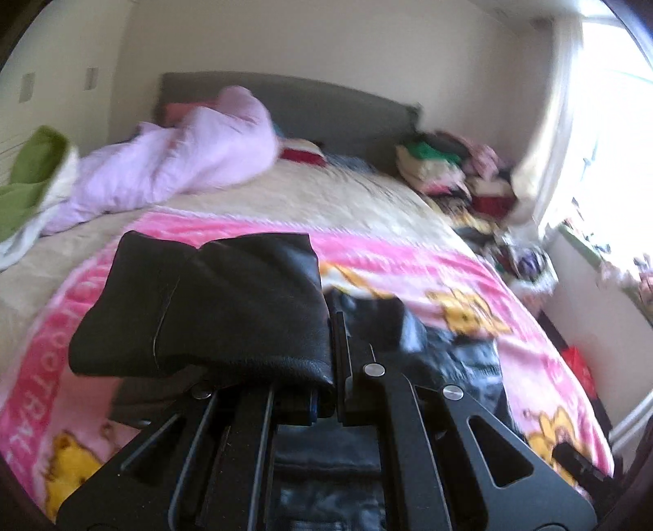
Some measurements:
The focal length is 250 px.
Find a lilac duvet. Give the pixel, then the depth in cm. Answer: x=184, y=159, 62cm
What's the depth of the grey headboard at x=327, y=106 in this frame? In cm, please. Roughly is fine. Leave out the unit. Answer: 158
